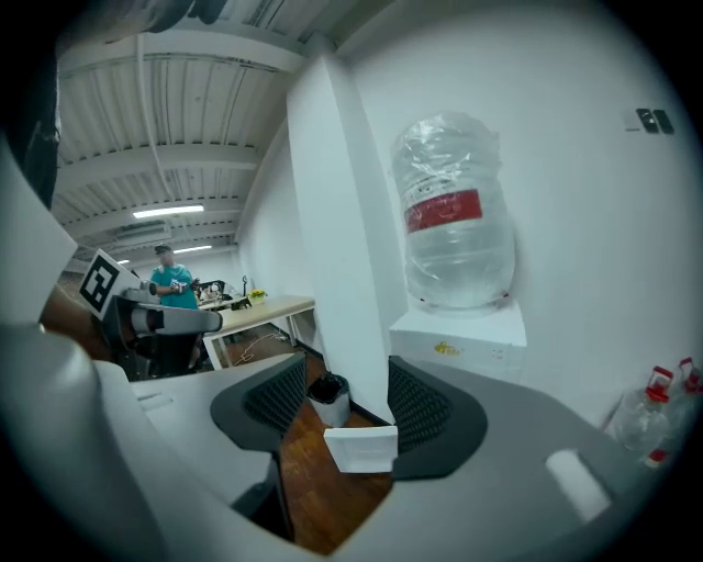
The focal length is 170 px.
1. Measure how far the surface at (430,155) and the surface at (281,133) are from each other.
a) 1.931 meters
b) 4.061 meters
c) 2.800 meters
a
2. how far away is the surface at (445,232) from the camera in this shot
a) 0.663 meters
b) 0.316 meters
b
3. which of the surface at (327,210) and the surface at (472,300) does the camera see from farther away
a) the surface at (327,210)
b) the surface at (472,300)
a
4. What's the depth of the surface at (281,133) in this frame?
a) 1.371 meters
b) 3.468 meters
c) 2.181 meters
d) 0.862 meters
a
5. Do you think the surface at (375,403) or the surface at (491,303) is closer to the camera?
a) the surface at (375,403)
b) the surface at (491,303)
b
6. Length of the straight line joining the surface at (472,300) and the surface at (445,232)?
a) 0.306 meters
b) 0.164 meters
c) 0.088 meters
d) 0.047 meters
b
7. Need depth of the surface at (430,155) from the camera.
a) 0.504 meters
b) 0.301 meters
b
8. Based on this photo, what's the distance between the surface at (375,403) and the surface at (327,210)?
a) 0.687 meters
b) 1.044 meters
b
